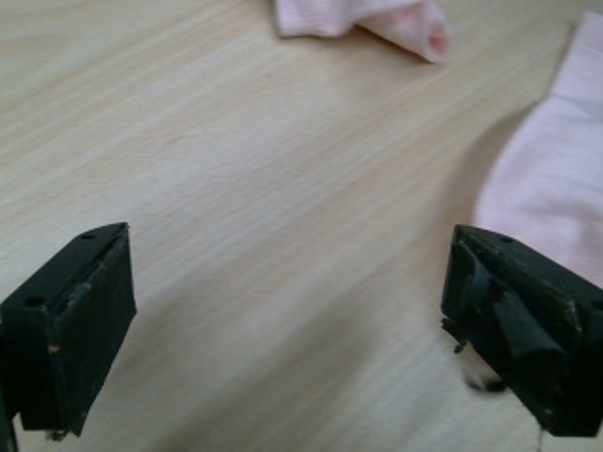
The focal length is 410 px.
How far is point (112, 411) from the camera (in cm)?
10.5
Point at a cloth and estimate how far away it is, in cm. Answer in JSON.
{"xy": [409, 21], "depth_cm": 15.2}
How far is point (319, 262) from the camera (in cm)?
12.8
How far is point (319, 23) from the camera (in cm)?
15.8
